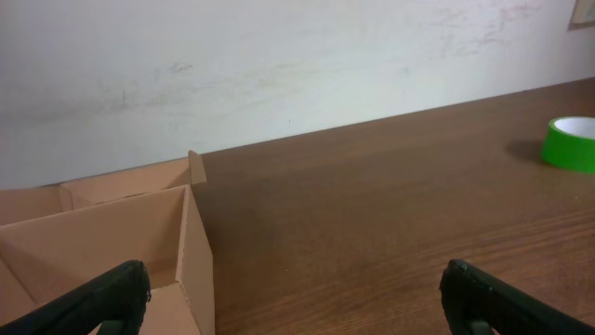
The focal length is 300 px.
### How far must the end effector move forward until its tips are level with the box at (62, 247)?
16.8 centimeters

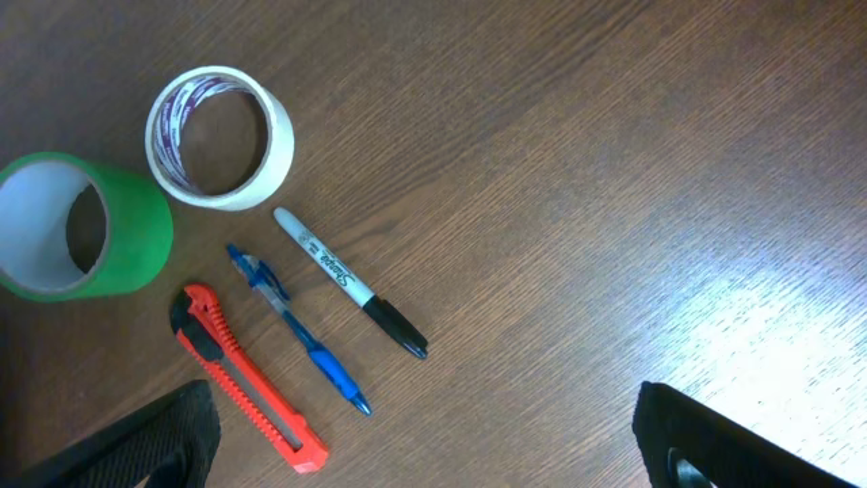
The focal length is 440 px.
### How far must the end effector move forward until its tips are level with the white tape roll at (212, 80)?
23.2 centimeters

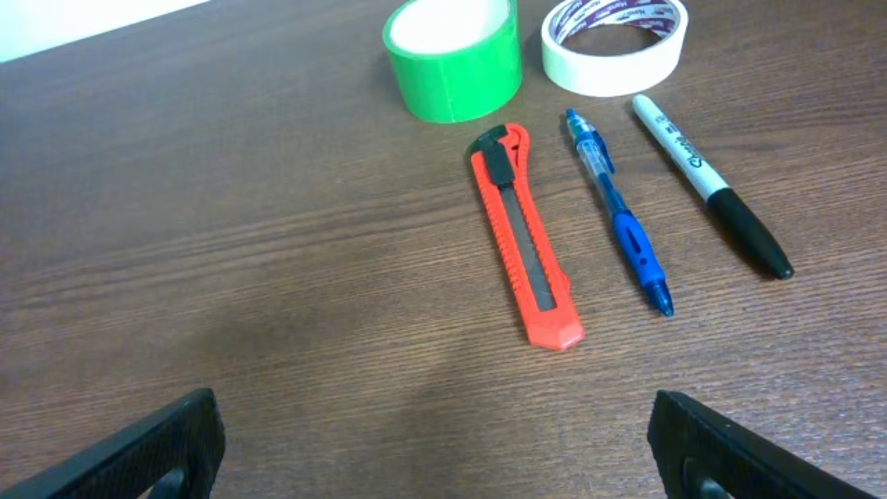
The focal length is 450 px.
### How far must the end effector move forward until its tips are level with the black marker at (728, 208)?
13.2 centimeters

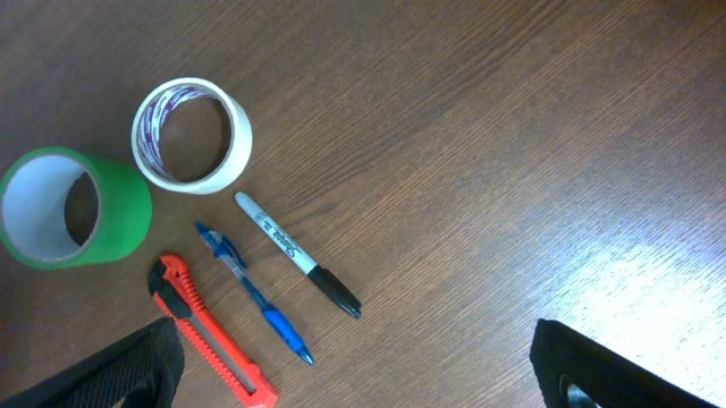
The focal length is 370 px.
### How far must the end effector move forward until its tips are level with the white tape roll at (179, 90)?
23.3 centimeters

